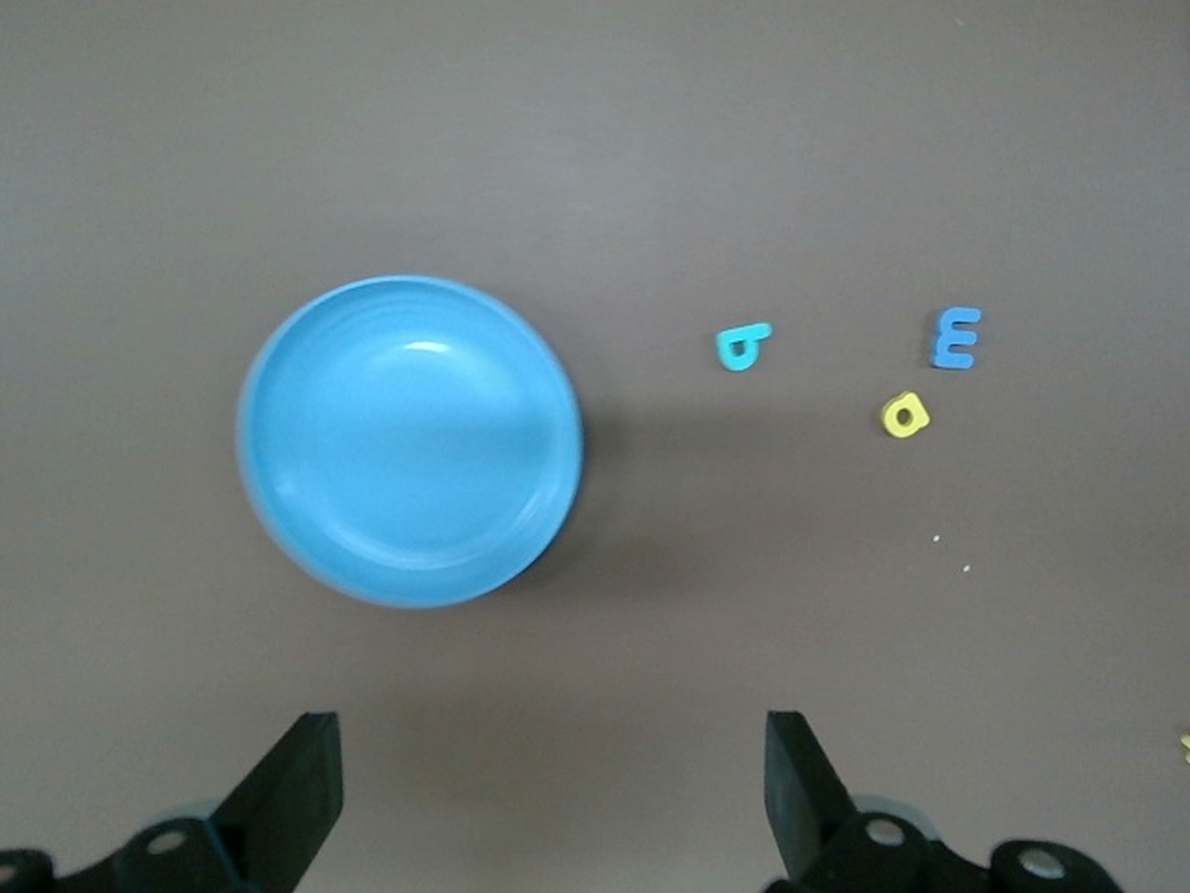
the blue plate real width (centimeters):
19.9
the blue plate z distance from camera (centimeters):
43.7
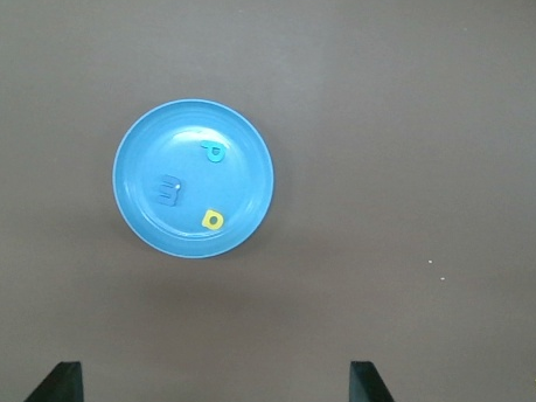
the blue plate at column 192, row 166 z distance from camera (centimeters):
57.5
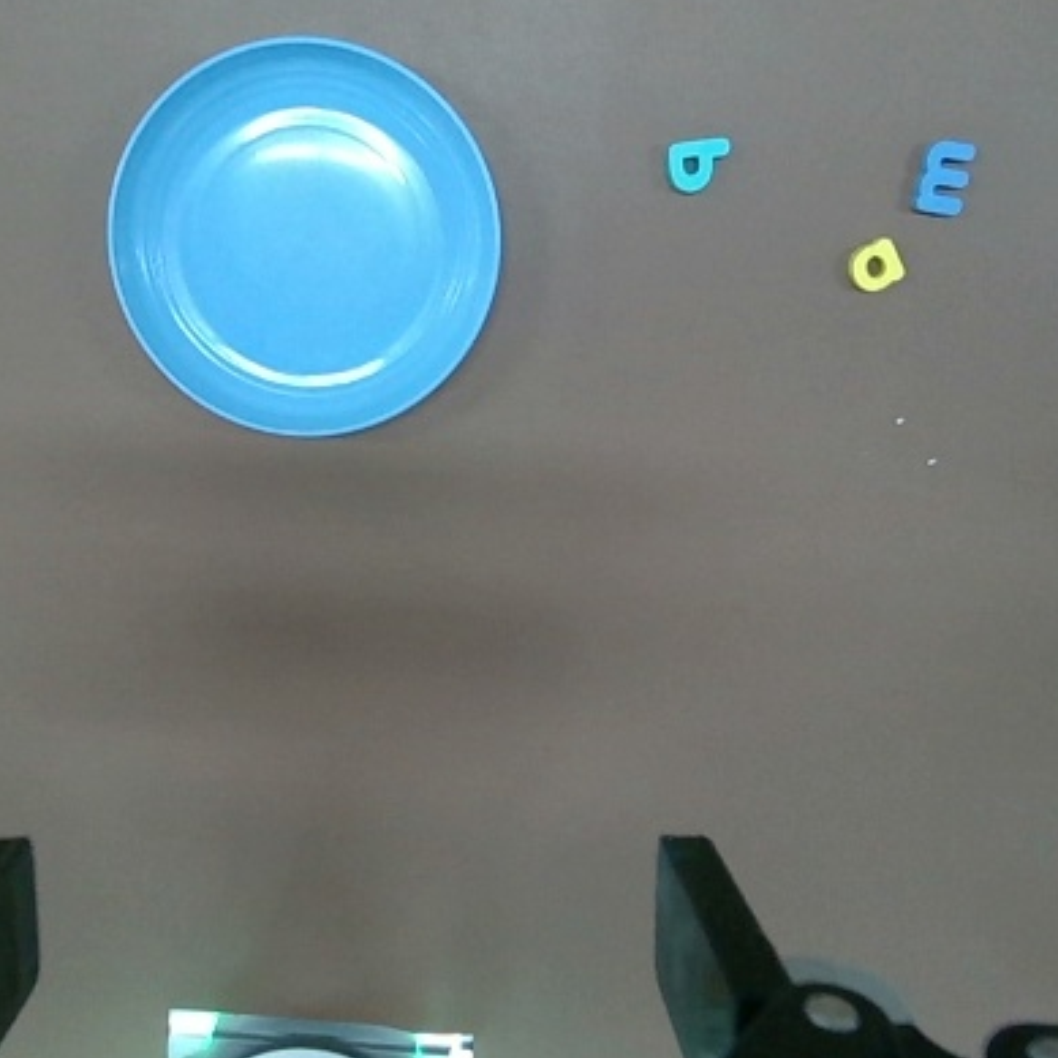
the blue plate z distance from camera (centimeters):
54.1
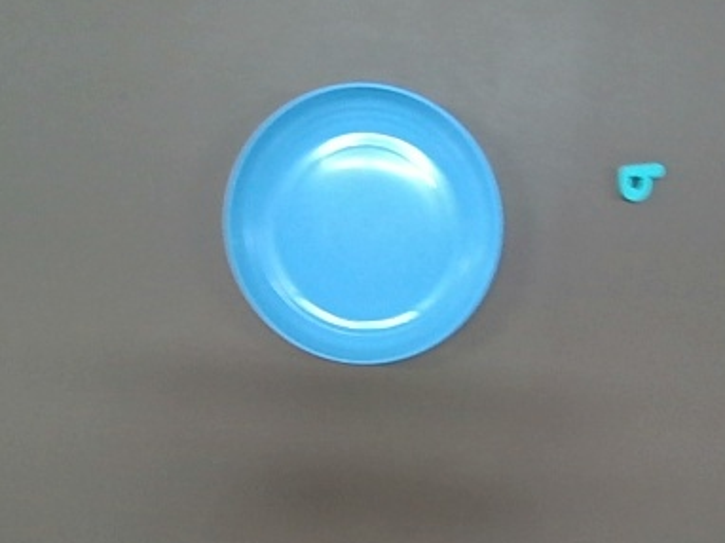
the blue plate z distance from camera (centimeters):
53.8
